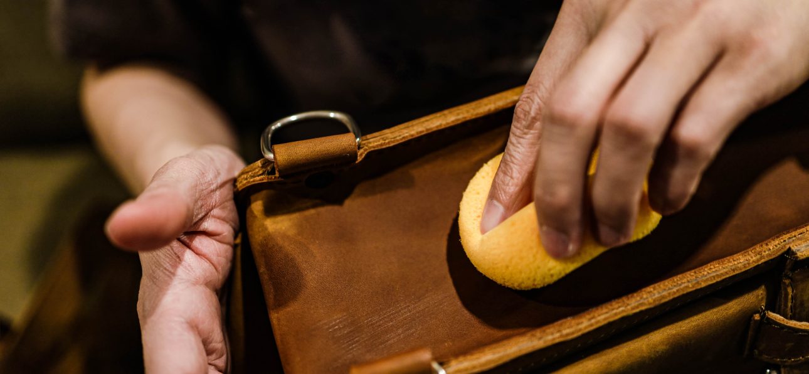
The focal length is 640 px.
(1) Can you tell how far the oval sponge located at (522, 238) is from the camera?
Solution: 0.256 m
(2) From where this photo was taken, how far away is the leather loop located at (315, 153)?
Solution: 0.273 m
(3) Report the depth value at the silver metal ring.
Solution: 0.293 m
(4) How far away does the spot at pixel (677, 194) sit from the point where this was shot?
Solution: 0.241 m
(5) the spot at pixel (313, 153) further from lens than the spot at pixel (476, 10)
Solution: No
(6) distance from camera to the spot at pixel (343, 10)?
Solution: 0.355 m
